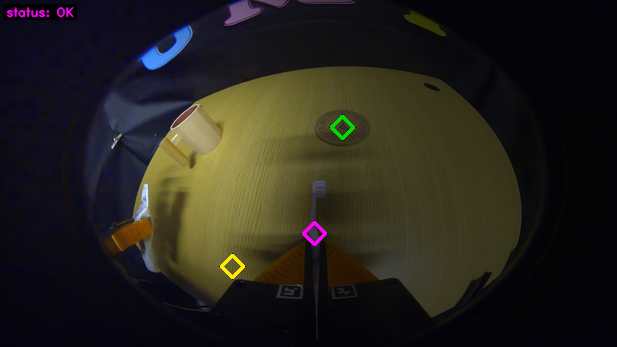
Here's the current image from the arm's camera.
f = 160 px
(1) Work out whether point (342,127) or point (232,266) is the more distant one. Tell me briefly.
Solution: Measured from the camera, the farther of point (342,127) and point (232,266) is point (342,127).
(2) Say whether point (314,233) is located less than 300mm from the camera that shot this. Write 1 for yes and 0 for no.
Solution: 1
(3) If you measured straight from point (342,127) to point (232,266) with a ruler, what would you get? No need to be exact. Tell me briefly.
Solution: As the crow flies, point (342,127) to point (232,266) is 302mm.
